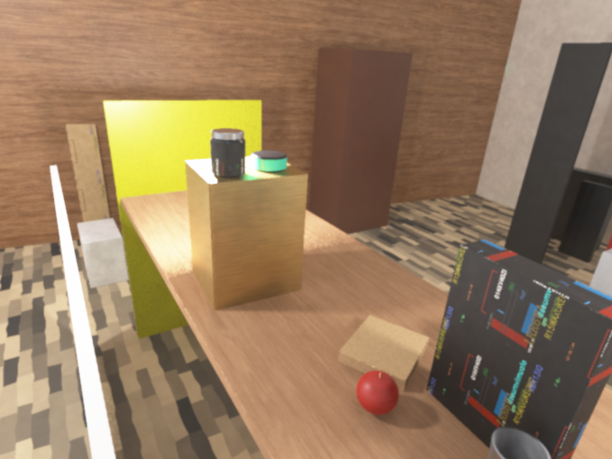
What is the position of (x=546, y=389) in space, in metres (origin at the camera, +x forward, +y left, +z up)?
(0.530, -0.321, -0.213)

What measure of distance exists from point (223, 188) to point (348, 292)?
0.436m

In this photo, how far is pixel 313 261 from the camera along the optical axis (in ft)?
3.920

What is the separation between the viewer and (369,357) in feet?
2.539

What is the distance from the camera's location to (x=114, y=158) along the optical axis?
1.557 m

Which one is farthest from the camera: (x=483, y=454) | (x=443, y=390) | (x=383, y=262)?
(x=383, y=262)

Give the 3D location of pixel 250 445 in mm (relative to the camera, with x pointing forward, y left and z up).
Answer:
(1405, 202, -774)

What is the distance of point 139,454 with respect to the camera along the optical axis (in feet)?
4.415

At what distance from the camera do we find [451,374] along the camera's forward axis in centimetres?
67.7

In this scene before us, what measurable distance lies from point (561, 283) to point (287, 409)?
464 mm

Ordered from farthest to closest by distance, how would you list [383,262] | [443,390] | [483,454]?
1. [383,262]
2. [443,390]
3. [483,454]

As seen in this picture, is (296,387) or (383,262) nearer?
(296,387)

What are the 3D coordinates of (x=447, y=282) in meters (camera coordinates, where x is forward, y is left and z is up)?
(2.580, -0.917, -0.346)

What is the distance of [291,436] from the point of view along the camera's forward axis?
62.7 cm

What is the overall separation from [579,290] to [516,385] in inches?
6.46

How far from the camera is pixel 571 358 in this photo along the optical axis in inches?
19.52

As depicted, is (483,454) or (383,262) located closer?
(483,454)

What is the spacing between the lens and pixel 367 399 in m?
0.653

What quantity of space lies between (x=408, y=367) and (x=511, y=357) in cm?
22.4

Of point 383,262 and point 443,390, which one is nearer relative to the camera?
point 443,390

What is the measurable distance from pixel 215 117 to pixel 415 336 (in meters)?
1.292

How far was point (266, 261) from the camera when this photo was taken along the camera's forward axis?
95.0 cm

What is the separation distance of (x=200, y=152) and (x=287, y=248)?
0.957m
